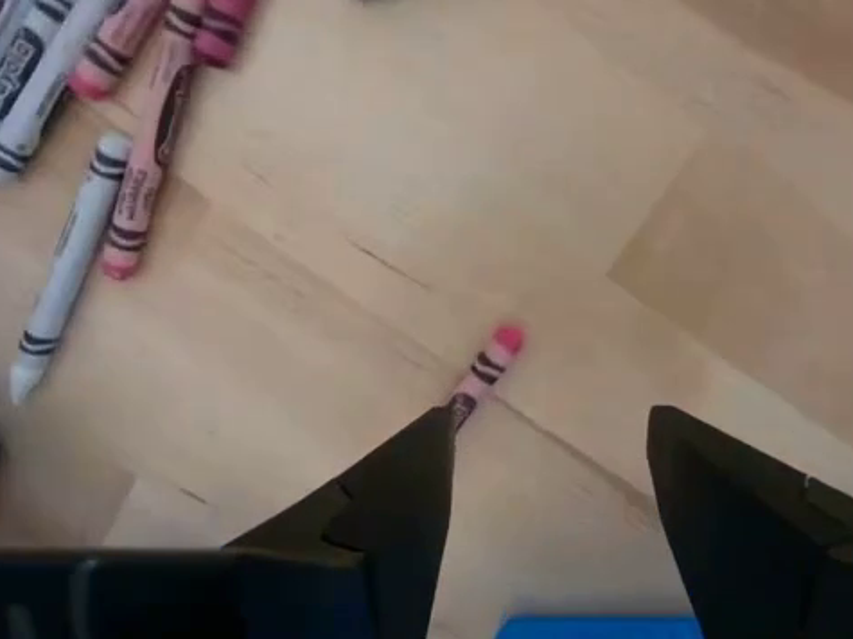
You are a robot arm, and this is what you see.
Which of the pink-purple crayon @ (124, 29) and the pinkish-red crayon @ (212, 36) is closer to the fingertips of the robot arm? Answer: pinkish-red crayon
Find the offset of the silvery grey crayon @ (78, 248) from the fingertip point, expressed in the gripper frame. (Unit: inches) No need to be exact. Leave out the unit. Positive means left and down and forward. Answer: [5, -1, 3]
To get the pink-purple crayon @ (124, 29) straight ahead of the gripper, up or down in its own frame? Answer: up
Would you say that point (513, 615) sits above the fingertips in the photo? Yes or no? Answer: no
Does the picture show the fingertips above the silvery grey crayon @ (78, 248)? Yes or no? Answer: no
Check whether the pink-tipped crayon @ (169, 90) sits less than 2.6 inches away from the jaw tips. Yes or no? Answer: no
